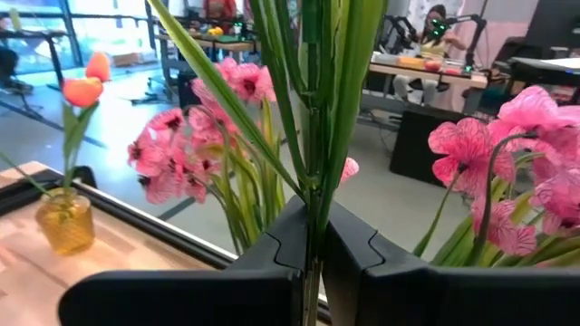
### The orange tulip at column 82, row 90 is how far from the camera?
35.3cm

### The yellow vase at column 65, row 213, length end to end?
11.0cm

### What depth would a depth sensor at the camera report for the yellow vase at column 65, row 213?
46.4cm

